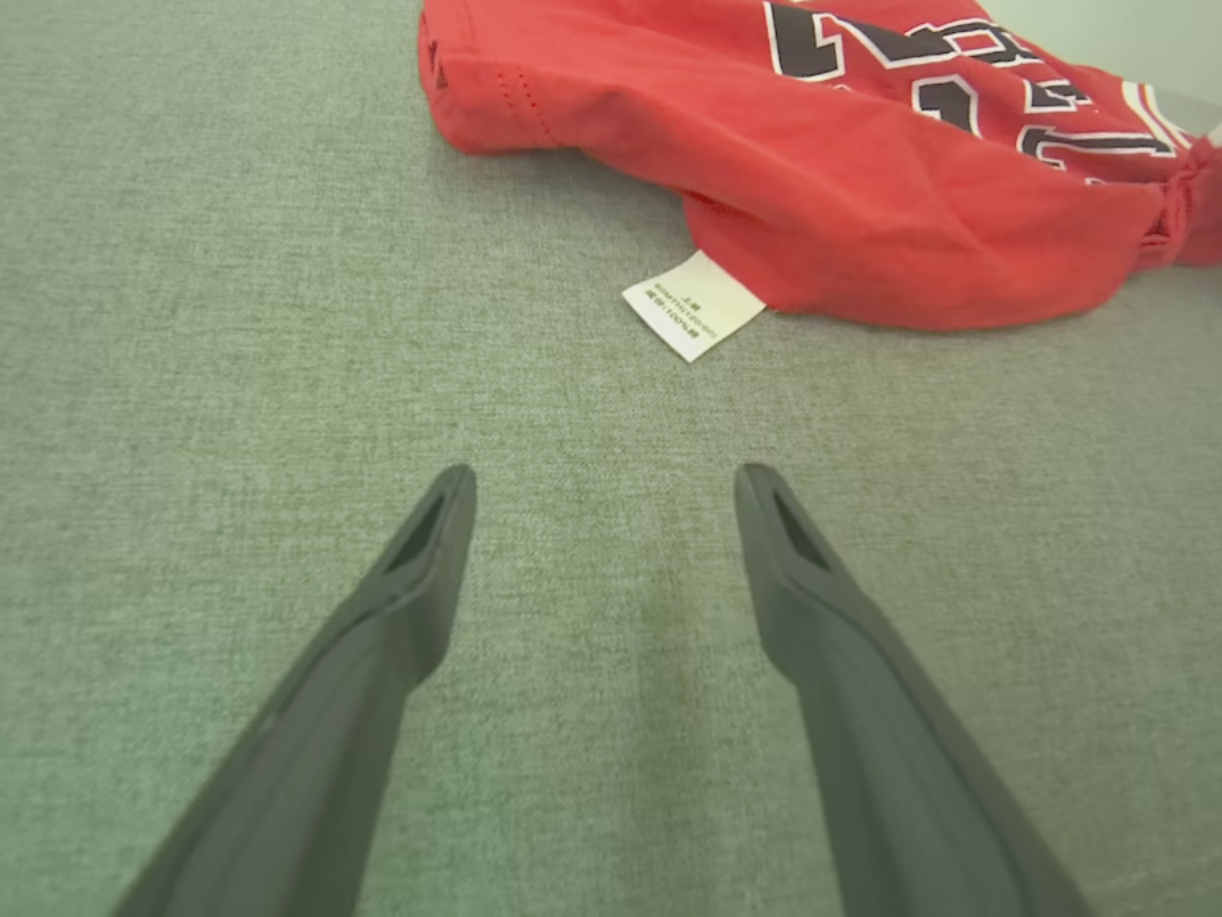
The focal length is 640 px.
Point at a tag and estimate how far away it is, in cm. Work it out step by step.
Position in the image: (695, 303)
Endpoints: (666, 272), (727, 337)
Size in the image = √((727 - 666)² + (337 - 272)²) = 89 px
Actual size ≈ 2.6 cm
Depth = focal length × actual size / size in the image = 640 × 2.6 / 89 = 18.7 cm
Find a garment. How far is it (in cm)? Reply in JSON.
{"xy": [919, 134], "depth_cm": 19.3}
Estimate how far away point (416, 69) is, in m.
0.223
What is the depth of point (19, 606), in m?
0.111
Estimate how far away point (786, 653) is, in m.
0.084
